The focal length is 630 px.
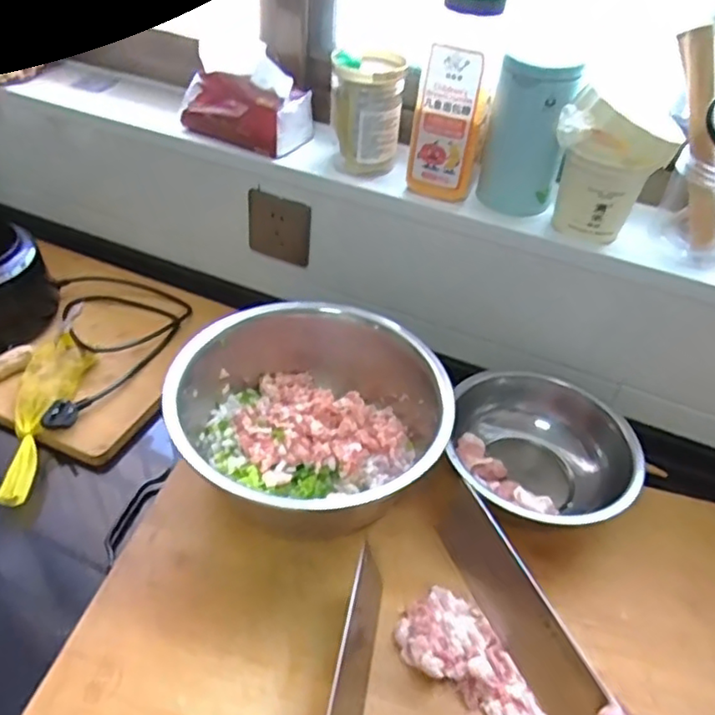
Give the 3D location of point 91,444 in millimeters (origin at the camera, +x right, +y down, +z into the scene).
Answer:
(-288, 94, 679)

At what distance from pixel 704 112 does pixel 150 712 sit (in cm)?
69.9

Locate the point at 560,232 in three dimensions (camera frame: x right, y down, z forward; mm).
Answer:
(217, -134, 673)

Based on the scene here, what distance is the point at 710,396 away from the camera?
0.70 meters

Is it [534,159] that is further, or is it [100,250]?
[100,250]

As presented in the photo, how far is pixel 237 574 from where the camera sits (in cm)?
58.6

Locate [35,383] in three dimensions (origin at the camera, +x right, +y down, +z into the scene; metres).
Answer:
(-0.362, 0.030, 0.706)

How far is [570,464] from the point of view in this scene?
685 millimetres

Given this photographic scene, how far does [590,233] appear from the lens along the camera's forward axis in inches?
25.60

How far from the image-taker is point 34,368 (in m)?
0.73

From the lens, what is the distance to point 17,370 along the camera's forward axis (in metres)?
0.75

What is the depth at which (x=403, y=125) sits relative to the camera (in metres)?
0.74

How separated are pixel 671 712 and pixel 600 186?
47.2 cm

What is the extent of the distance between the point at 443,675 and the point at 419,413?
0.837 feet

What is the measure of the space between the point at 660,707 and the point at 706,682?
5.3 cm

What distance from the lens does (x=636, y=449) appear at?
0.65m

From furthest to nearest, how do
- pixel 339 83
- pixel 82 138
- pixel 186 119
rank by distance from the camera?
pixel 82 138 → pixel 186 119 → pixel 339 83

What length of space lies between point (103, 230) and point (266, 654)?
727mm

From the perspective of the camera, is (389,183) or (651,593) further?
(389,183)

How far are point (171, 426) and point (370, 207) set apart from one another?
1.138ft

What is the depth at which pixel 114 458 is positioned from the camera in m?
0.69

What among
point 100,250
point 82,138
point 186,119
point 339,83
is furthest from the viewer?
point 100,250
